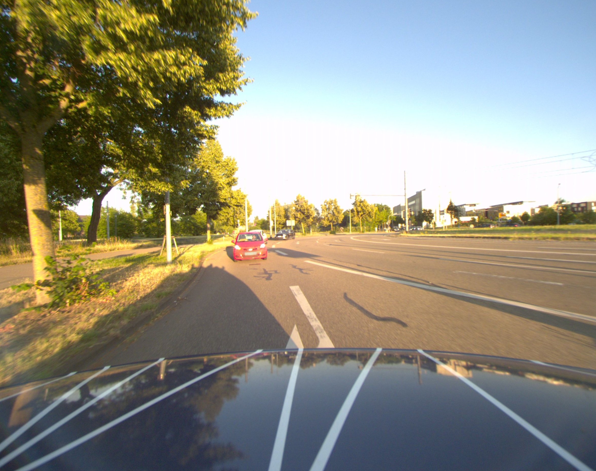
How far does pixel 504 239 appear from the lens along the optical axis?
15606 millimetres

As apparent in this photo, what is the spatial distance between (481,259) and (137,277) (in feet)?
43.8

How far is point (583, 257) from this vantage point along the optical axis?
8.62 m

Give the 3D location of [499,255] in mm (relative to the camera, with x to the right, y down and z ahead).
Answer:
(8834, 870, 10053)

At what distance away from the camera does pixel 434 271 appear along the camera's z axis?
756 cm

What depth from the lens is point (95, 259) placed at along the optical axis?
14770 mm

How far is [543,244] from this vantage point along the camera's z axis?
12.6m

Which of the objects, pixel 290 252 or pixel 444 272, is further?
pixel 290 252

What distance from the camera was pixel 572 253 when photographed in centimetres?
954

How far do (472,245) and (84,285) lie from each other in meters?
17.8

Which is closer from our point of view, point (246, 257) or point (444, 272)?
point (444, 272)

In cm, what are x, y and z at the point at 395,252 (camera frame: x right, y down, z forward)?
(543, 92, 1283)

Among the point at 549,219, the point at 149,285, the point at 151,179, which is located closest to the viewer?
the point at 149,285

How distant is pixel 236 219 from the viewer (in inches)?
1825

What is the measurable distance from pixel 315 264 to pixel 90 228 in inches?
916

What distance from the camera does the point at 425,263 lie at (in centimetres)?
909

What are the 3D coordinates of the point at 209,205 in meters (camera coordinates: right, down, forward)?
(-8.44, -2.82, 22.07)

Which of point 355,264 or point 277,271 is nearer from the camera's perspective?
point 277,271

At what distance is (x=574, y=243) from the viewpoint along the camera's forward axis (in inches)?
483

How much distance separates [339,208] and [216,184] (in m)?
38.9

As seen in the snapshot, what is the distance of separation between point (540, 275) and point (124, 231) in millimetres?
71289

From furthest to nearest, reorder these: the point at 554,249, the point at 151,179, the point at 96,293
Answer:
the point at 554,249
the point at 151,179
the point at 96,293

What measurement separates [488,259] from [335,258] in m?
6.28
